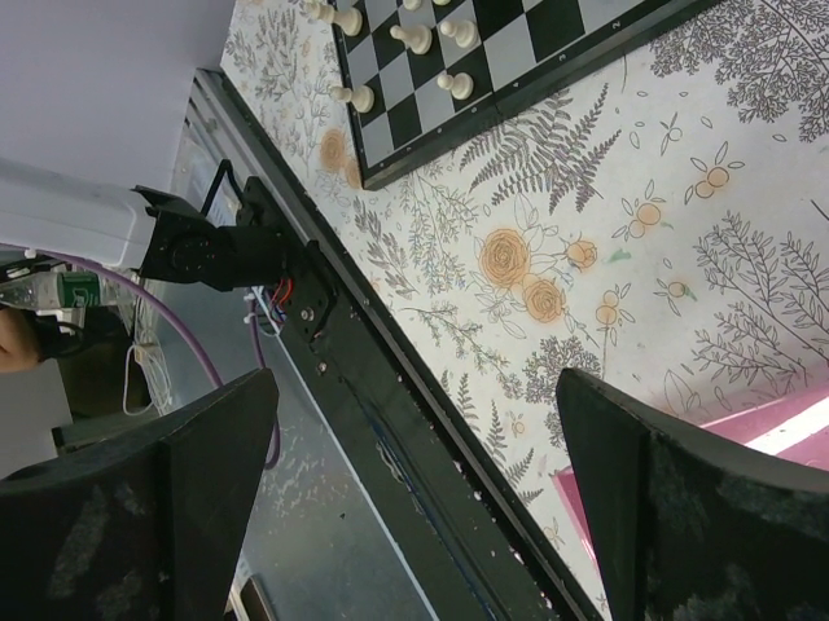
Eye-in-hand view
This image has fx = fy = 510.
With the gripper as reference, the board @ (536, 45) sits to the right.
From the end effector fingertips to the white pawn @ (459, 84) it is 25.0 cm.
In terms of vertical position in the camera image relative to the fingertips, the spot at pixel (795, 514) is further down.
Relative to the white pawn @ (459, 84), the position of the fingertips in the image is lower.
